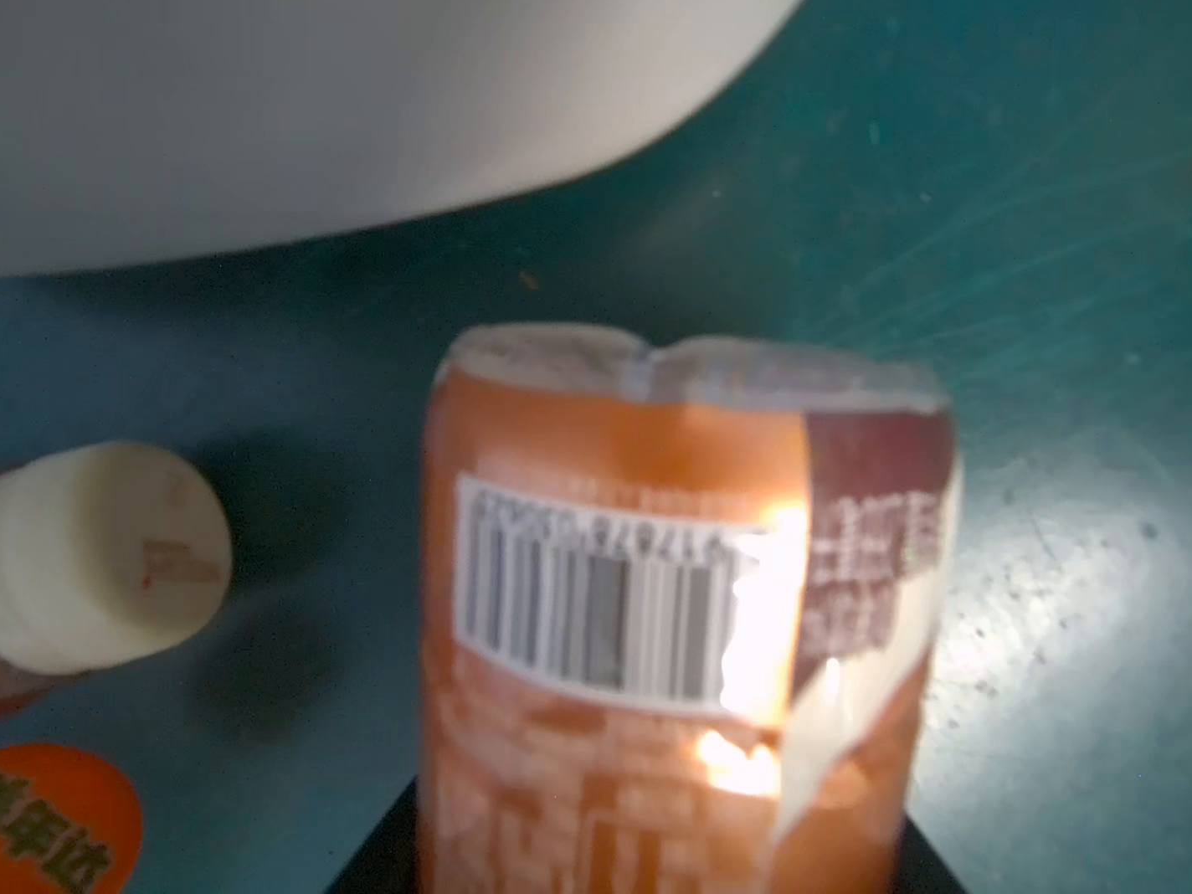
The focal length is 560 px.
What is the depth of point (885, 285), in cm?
9.5
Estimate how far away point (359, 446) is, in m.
0.103
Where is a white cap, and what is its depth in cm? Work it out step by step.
Pixel: (95, 536)
Edges: (64, 452), (117, 664)
Size in pixels = sqrt((117 - 64)^2 + (664 - 452)^2) = 219 px
Actual size ≈ 3.0 cm
Depth = focal length * actual size / size in pixels = 560 * 3.0 / 219 = 7.7 cm
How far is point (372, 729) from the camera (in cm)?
10.9
